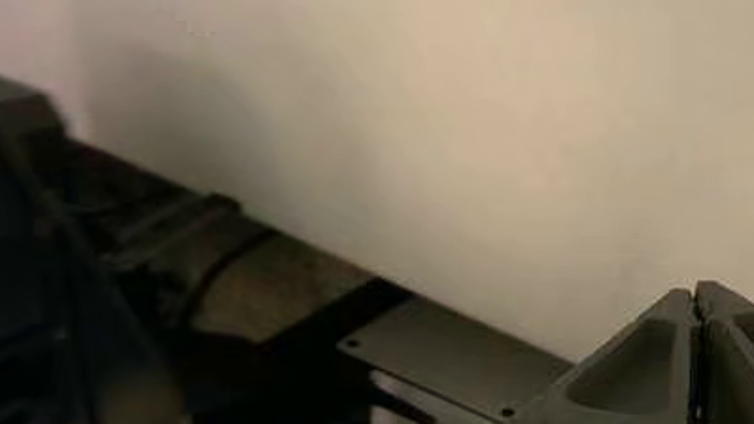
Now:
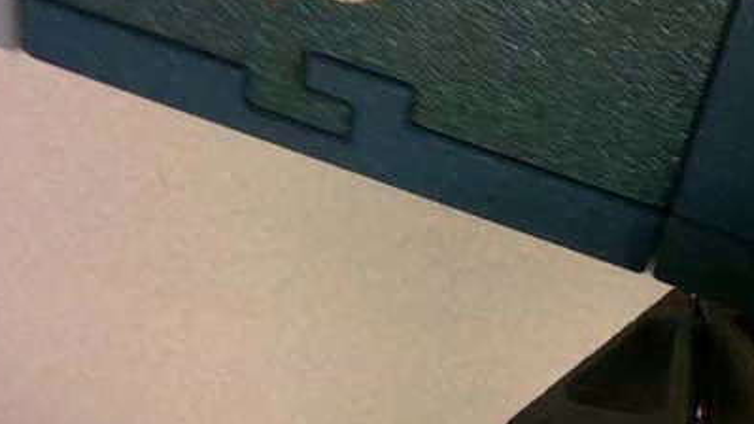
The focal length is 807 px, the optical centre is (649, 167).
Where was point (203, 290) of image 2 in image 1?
out of view
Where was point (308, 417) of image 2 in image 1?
[614, 87]
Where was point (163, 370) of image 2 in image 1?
[516, 42]
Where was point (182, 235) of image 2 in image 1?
out of view
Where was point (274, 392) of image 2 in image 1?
[593, 65]
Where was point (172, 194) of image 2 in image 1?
out of view
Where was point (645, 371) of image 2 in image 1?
on the gripper
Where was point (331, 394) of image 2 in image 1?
[636, 68]
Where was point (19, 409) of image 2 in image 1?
[402, 71]
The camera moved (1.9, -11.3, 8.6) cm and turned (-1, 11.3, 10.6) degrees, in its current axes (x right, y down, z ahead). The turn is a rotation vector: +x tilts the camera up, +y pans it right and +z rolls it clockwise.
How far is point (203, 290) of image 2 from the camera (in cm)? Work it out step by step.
In image 1: out of view, so can't triangulate
Estimated depth ≈ 25.1 cm
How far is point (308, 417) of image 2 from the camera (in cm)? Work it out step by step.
In image 1: (614, 87)
Lens distortion: small
Without the rotation = (614, 87) rotated by (1, -11.3, -10.6) degrees = (436, 93)
Parallax in y = 93 - 417 = -324 px
Pixels from centre = 93 - 167 = -74 px
Depth = (focal length × move down - pixels from centre × move ahead) / parallax = (807 × (-11.3) - (-74) × 8.6) / (-324) = (-9119.1 - (-636.4)) / (-324) = -8482.7 / (-324) = 26.2 cm
